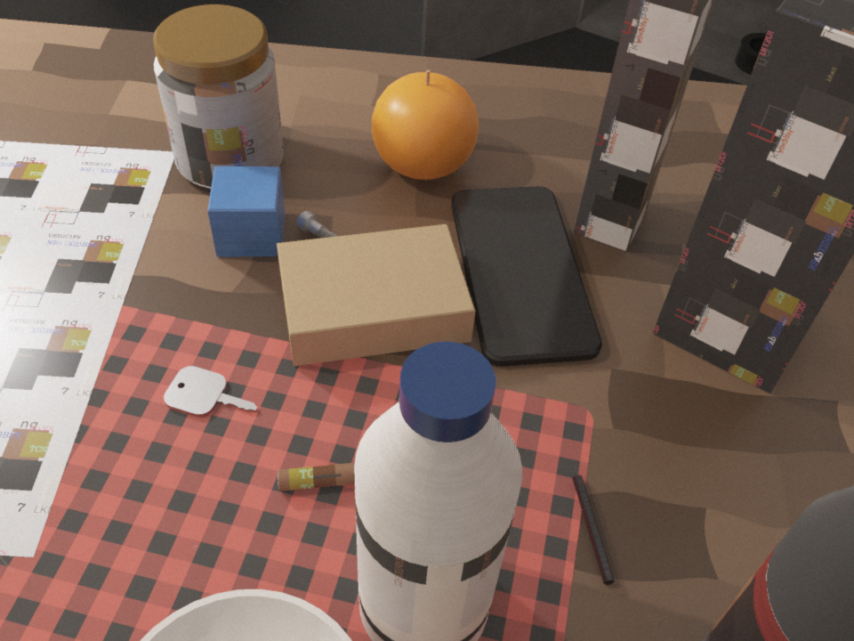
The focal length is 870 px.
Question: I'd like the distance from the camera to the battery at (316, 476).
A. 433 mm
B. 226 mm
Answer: A

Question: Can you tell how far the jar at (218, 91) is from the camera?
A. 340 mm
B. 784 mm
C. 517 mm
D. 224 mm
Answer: C

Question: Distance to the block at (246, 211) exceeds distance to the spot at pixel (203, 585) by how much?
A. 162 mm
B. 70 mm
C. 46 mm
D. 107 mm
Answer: D

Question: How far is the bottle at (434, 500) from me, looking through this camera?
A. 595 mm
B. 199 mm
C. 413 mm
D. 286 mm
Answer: D

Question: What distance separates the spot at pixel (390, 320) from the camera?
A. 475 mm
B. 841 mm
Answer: A

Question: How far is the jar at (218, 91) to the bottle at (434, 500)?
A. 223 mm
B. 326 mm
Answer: B

